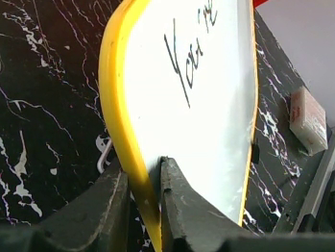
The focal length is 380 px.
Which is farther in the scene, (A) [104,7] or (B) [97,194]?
(A) [104,7]

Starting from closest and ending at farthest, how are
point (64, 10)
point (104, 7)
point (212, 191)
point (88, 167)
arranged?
point (212, 191)
point (88, 167)
point (64, 10)
point (104, 7)

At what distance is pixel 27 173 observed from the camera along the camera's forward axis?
257 millimetres

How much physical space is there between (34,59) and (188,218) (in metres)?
0.260

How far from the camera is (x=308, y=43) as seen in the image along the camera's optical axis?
0.801 meters

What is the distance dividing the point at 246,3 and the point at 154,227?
274 millimetres

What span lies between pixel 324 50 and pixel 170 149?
0.732 m

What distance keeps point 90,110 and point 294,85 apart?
520 millimetres

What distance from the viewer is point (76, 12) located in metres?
0.370

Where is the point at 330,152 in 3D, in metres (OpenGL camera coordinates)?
(0.288, -0.046, -0.676)

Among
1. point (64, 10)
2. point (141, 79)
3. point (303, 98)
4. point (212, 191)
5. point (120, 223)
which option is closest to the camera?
point (120, 223)

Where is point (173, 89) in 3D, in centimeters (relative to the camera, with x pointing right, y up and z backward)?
(0.2, 1.6, -16.2)

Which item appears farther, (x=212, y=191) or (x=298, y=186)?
(x=298, y=186)

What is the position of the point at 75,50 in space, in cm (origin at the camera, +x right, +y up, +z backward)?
(-8.7, 7.1, -34.5)

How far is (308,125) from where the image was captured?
2.008 ft

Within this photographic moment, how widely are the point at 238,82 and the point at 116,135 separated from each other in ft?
0.738

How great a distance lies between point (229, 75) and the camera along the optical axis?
291 millimetres

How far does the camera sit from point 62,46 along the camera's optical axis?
0.336 m

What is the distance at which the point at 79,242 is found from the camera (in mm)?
67

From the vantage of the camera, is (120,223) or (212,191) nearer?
(120,223)

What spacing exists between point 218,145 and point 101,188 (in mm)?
151

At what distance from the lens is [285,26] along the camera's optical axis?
0.810m

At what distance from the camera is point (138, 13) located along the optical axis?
0.122 metres
